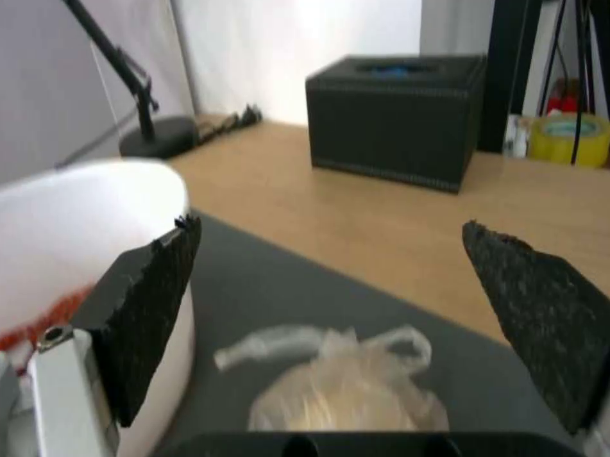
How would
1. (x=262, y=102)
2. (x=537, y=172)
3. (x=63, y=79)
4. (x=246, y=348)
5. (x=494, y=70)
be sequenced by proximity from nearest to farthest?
1. (x=246, y=348)
2. (x=537, y=172)
3. (x=494, y=70)
4. (x=262, y=102)
5. (x=63, y=79)

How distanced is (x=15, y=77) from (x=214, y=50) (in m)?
0.52

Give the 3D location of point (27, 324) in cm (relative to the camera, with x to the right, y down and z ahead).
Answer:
(-23.5, 6.1, 26.4)

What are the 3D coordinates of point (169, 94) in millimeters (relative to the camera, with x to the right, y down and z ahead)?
(-344, -255, 797)

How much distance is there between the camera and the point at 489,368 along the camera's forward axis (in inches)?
7.46

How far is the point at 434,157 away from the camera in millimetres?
355

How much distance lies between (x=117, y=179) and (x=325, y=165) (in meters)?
0.25

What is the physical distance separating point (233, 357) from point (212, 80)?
2.092 feet

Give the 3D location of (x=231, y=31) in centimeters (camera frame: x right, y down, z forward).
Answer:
(-15.3, -30.7, 65.4)

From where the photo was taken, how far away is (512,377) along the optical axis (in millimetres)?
184

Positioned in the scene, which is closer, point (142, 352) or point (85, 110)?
point (142, 352)

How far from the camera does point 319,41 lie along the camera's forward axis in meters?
0.55

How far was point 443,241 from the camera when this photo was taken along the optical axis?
0.28 metres

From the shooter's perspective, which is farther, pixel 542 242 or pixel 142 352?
pixel 542 242

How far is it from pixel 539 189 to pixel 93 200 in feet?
1.42

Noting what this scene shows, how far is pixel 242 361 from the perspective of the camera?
21.5 cm

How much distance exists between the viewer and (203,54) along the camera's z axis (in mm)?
725

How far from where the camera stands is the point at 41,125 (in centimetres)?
82.9

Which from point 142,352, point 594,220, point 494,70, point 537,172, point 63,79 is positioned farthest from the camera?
point 63,79

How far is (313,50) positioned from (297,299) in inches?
16.45

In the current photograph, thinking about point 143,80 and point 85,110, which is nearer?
point 143,80

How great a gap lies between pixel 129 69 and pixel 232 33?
0.21 metres

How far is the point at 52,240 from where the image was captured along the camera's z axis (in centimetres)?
27.6
